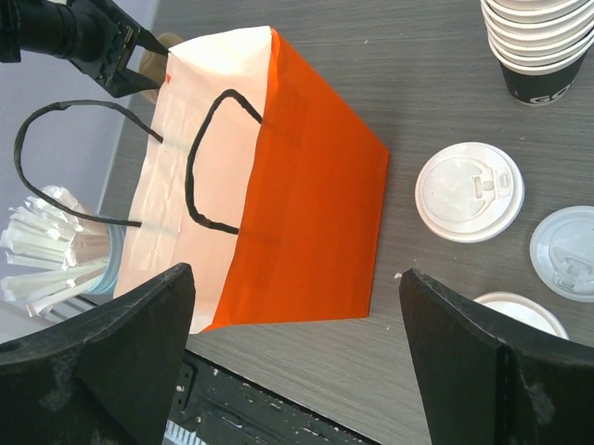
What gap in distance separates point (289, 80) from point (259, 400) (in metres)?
0.42

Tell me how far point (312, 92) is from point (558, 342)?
0.28m

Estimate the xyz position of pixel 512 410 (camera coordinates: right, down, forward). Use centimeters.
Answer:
(3.9, 3.4, 7.0)

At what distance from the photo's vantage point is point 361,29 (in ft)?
1.84

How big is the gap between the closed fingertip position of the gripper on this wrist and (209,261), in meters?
0.17

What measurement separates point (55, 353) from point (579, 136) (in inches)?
19.34

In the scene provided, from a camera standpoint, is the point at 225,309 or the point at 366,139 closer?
the point at 225,309

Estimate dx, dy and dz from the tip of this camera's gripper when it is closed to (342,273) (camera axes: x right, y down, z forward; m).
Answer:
(0.048, 0.032, 0.262)

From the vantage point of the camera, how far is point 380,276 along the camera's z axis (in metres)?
0.49

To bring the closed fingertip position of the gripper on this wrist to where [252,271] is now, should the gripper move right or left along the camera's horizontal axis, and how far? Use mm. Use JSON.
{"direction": "left", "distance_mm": 31}

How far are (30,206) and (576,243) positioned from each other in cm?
60.9

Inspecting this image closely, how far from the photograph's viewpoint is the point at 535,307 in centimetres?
30.6

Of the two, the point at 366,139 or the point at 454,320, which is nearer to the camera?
the point at 454,320

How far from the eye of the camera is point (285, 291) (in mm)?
323

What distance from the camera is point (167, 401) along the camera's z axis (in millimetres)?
121

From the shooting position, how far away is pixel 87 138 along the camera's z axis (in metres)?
0.80

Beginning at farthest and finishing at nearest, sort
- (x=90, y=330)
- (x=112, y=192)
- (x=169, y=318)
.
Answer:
(x=112, y=192) → (x=169, y=318) → (x=90, y=330)

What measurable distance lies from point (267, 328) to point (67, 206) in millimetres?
292

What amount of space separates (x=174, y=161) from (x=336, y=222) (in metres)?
0.16

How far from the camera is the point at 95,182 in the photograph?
81.1 centimetres

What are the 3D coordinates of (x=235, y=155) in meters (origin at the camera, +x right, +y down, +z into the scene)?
(-0.054, -0.059, 0.357)

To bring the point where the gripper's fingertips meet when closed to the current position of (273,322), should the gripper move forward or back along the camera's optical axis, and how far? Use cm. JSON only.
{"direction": "forward", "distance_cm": 16.5}

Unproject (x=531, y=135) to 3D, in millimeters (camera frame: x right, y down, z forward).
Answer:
(256, -95, 432)

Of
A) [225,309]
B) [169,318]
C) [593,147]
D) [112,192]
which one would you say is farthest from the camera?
[112,192]

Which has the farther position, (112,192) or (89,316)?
(112,192)

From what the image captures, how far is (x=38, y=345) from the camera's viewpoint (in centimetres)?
7.6

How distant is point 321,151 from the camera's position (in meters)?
0.35
